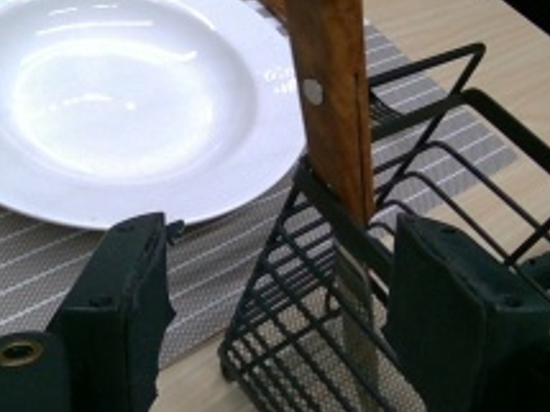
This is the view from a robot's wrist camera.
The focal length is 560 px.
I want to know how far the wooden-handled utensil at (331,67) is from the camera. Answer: Around 11.4 cm.
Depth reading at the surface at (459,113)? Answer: Around 39.3 cm.
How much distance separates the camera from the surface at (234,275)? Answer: Around 26.6 cm.
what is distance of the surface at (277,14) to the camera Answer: Around 40.1 cm.
